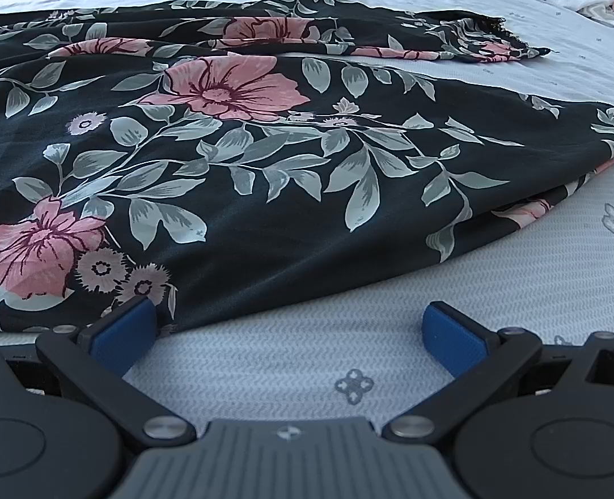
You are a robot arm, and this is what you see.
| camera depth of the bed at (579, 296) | 163 millimetres |
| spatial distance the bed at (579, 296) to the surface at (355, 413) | 118 millimetres |
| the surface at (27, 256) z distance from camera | 145 millimetres |
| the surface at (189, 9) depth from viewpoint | 347 millimetres |
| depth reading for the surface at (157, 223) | 170 millimetres |
